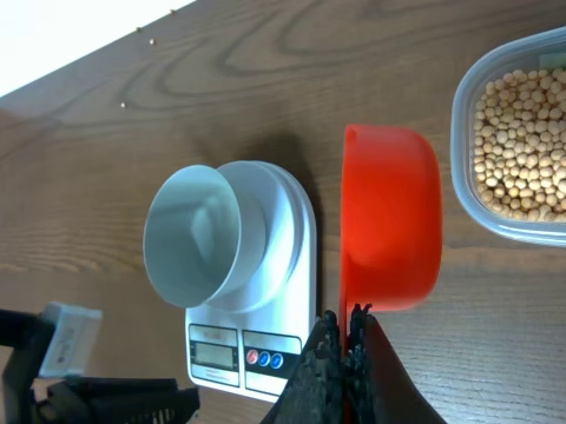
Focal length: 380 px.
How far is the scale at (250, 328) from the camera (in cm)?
36.0
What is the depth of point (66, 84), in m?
0.64
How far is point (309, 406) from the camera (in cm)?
6.0
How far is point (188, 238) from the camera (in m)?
0.37
